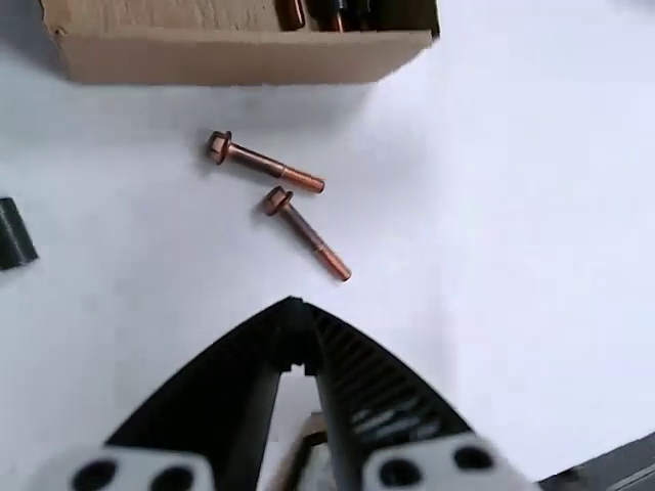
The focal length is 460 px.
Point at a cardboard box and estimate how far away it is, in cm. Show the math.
Position in the image: (234, 54)
Opposite edges: (56, 42), (430, 42)
Size in the image = 430 - 56 = 374 px
Real size ≈ 18.2 cm
Depth = focal length × real size / size in the image = 460 × 18.2 / 374 = 22.4 cm
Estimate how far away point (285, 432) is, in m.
0.284
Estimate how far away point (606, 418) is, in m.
0.383
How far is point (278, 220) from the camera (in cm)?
28.9
